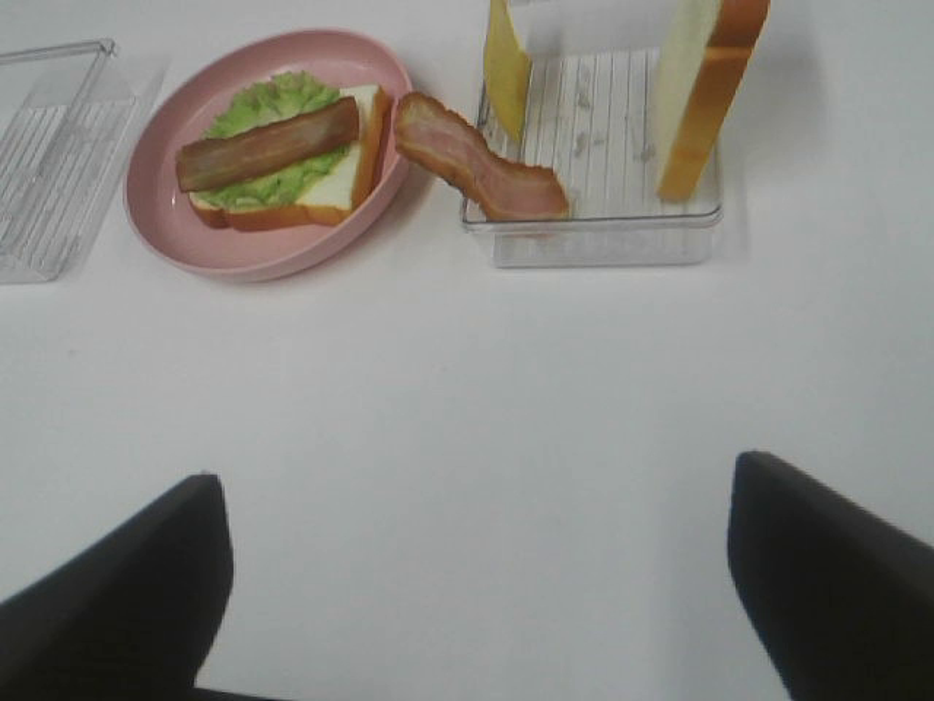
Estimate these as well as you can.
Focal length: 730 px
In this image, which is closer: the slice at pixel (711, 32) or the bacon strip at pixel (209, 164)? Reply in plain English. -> the slice
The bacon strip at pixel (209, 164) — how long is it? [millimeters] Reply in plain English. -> It's about 122 millimetres long.
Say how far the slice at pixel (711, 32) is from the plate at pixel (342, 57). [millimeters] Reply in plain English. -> About 290 millimetres, straight-line.
